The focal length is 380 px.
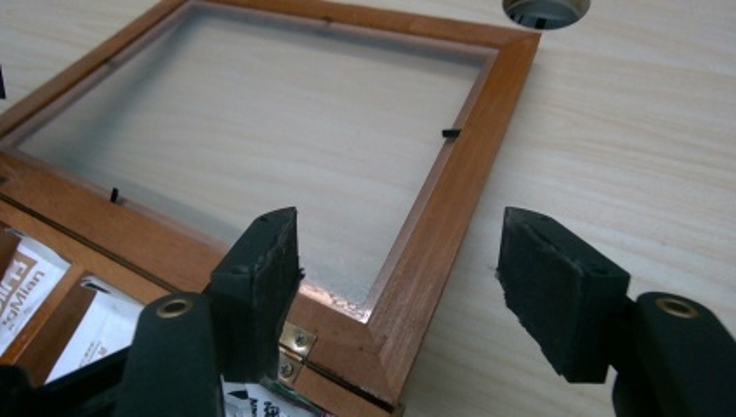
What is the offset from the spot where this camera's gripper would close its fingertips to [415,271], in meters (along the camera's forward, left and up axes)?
(0.018, -0.008, -0.015)

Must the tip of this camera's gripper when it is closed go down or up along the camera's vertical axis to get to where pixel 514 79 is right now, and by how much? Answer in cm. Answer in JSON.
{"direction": "up", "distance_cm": 6.9}

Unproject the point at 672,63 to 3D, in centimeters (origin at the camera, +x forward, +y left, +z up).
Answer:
(19.6, -16.0, 7.6)

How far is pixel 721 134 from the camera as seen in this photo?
175 mm

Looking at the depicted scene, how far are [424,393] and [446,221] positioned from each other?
71 mm

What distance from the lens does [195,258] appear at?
0.142 m

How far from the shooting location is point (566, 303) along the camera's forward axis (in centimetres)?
7.2

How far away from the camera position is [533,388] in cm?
14.6

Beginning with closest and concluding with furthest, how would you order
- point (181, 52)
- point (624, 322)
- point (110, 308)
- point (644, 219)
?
1. point (624, 322)
2. point (110, 308)
3. point (644, 219)
4. point (181, 52)

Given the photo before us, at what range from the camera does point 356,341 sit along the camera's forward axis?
117 mm

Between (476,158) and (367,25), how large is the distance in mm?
126

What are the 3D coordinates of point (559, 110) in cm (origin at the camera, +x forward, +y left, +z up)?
(19.6, -10.1, 5.1)

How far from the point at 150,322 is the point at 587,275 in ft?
0.246

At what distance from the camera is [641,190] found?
171 mm

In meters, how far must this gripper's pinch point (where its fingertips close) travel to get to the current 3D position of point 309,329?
0.043

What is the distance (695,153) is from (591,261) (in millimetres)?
155

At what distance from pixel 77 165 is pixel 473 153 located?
0.247 m

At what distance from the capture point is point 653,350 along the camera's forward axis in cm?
5.6

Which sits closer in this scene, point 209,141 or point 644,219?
point 644,219

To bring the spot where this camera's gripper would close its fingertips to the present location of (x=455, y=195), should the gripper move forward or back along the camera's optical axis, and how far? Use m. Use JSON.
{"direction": "forward", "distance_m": 0.034}

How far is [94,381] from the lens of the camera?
2.39 inches

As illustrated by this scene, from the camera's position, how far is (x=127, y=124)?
25.0 centimetres

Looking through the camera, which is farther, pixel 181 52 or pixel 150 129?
pixel 181 52

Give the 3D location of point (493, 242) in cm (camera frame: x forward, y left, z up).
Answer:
(17.3, -5.8, -1.6)

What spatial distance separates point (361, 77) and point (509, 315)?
0.158m

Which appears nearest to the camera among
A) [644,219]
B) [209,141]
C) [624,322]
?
[624,322]

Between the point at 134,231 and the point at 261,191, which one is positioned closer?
the point at 134,231
